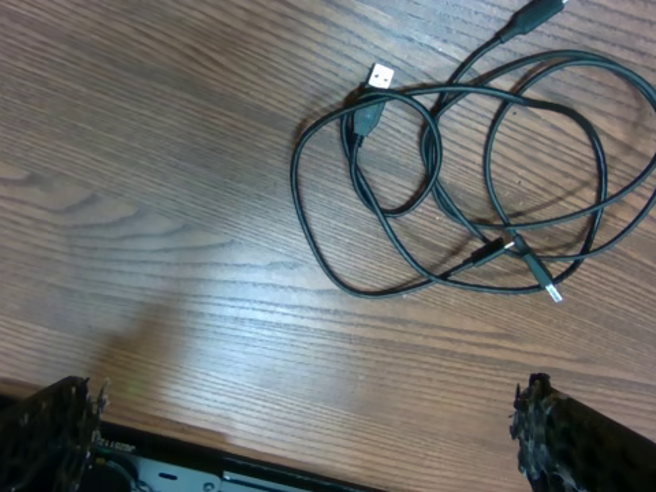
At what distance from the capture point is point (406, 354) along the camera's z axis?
1.170 ft

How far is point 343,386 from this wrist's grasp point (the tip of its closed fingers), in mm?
285

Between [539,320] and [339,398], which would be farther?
[339,398]

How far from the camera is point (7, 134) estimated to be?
263 millimetres

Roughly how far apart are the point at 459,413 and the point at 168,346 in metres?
0.252

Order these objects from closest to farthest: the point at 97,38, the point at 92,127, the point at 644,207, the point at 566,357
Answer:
the point at 97,38 → the point at 92,127 → the point at 644,207 → the point at 566,357

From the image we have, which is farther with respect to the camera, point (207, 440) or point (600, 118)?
point (207, 440)

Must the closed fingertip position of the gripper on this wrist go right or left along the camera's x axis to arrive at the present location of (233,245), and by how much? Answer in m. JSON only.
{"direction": "left", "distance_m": 0.061}

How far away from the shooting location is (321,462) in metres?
0.408

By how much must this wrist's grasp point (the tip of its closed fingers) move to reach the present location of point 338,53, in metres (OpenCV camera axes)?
(0.010, -0.144, 0.160)

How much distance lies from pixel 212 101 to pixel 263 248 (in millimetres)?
101

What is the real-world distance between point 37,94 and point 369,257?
9.10 inches

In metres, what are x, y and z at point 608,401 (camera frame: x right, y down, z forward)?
(0.243, 0.135, 0.391)

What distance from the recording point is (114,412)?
36.8 cm

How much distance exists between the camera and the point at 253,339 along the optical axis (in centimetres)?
34.2

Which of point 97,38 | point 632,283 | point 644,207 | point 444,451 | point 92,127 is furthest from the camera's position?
point 444,451

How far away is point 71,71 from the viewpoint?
25.0 centimetres

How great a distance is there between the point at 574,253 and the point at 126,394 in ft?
1.197

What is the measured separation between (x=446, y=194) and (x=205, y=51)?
0.560 ft

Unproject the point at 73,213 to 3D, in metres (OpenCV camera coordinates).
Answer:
(-0.170, -0.021, 0.288)

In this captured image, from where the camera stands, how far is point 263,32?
247 millimetres

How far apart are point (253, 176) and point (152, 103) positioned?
74 millimetres

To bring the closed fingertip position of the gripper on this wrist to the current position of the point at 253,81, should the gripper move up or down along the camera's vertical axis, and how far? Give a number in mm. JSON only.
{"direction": "up", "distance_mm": 130}

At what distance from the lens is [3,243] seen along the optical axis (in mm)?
295

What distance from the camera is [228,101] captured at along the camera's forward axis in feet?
0.862

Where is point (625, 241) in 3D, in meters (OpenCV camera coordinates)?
(0.210, -0.003, 0.320)
